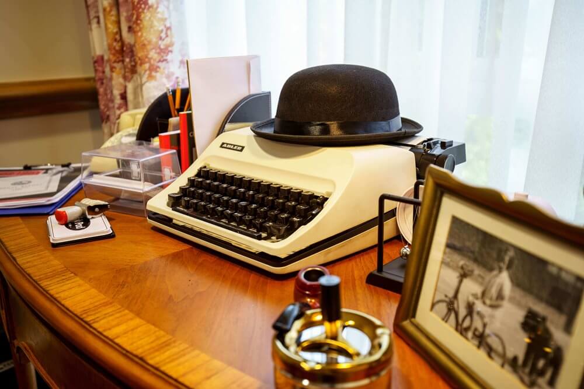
The width across the clear plastic box at (x=128, y=175) works out to 0.123 metres.
Of the clear plastic box at (x=128, y=175) and the hat brim at (x=336, y=140), the lower depth value goes to the hat brim.
For the clear plastic box at (x=128, y=175) versus the vintage typewriter at (x=291, y=197), the larger object is the vintage typewriter.
A straight line from the black bowler hat at (x=337, y=109) to the black metal stand at (x=399, y=263) would be 0.256 metres long.
A ruler laid along the hat brim at (x=336, y=140) would read about 0.255 metres.
The estimated distance from the hat brim at (x=336, y=140) to the vintage typewriter at (x=291, y=197) is 0.109 metres.
